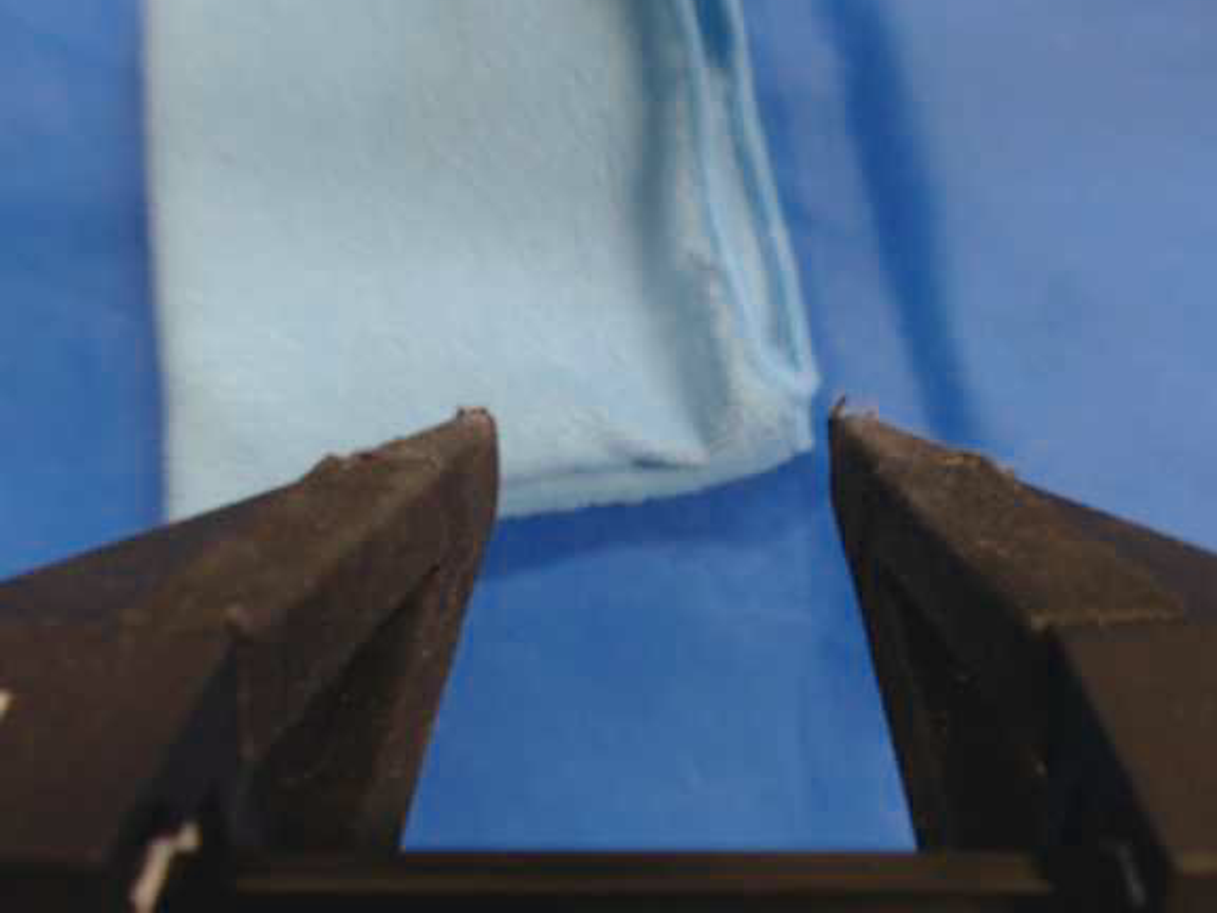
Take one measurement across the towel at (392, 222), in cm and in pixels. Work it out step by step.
True size: about 14.3 cm
Edges: (153, 248), (773, 182)
Size in pixels = sqrt((773 - 153)^2 + (248 - 182)^2) = 624 px
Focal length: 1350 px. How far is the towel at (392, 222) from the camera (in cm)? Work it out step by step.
Distance from the camera = focal length * true size / size in pixels = 1350 * 14.3 / 624 = 30.9 cm
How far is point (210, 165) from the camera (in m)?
0.316
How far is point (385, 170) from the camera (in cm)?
31.2
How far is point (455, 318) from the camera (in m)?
0.296
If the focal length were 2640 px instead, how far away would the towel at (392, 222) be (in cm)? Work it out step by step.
Distance from the camera = focal length * true size / size in pixels = 2640 * 14.3 / 624 = 60.5 cm
